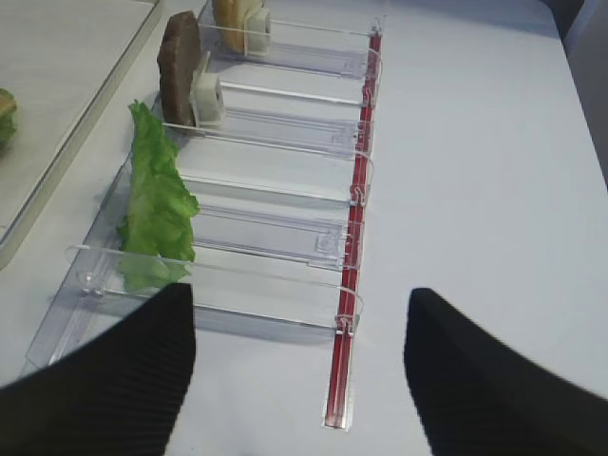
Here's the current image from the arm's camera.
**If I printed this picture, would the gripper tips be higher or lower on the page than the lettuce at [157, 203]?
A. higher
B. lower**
B

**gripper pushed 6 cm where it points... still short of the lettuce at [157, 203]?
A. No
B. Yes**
B

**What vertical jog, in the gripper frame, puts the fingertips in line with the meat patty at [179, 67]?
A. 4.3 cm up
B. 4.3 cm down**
A

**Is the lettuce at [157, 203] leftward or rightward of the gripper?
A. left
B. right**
A

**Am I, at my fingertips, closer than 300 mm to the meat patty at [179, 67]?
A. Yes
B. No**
A

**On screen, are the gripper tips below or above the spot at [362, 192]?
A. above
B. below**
B

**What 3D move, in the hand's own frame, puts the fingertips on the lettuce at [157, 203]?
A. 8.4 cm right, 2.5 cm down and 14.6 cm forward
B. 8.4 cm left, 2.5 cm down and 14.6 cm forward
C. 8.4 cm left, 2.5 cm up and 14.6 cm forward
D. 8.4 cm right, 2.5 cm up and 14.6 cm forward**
B

